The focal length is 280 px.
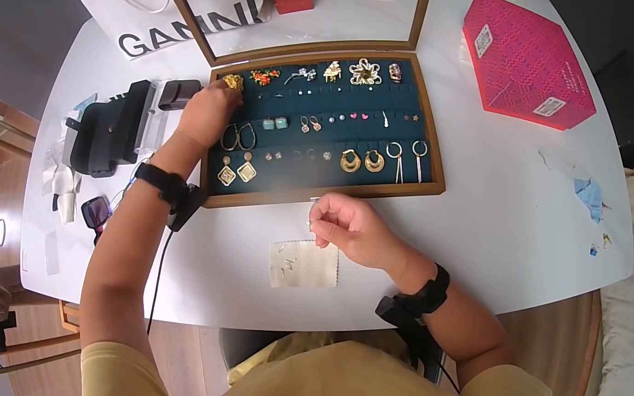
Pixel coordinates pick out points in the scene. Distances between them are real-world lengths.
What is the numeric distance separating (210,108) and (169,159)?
0.084 meters

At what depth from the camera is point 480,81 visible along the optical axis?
1.392ft

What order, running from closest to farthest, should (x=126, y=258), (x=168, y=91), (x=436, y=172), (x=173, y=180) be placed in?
(x=126, y=258) < (x=173, y=180) < (x=436, y=172) < (x=168, y=91)

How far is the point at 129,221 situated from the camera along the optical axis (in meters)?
0.261

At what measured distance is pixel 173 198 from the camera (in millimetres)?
312

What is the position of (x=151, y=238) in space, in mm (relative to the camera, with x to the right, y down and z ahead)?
(-195, 45, 288)

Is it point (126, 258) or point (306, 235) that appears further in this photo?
point (306, 235)

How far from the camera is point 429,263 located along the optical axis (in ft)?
1.036

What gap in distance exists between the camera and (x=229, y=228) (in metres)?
0.409

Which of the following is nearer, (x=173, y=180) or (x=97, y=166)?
(x=173, y=180)

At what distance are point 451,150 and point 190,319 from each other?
1.605ft

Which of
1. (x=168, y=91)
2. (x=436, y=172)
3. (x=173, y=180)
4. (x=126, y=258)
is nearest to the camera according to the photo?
(x=126, y=258)

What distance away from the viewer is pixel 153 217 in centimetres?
28.5

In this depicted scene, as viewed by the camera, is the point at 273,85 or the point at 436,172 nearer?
the point at 436,172

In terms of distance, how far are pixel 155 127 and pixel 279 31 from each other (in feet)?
0.961

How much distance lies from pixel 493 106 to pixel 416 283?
331 millimetres

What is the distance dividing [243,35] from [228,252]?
413mm

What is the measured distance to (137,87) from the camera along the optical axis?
44.5 cm

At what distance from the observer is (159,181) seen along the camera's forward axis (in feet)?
0.966

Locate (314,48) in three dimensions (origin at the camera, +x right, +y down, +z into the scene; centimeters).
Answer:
(-0.4, -24.9, 42.1)

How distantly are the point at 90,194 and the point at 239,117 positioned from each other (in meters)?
0.350

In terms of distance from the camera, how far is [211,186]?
0.399 m

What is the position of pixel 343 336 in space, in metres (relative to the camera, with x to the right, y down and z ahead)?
(0.045, 0.231, 0.430)
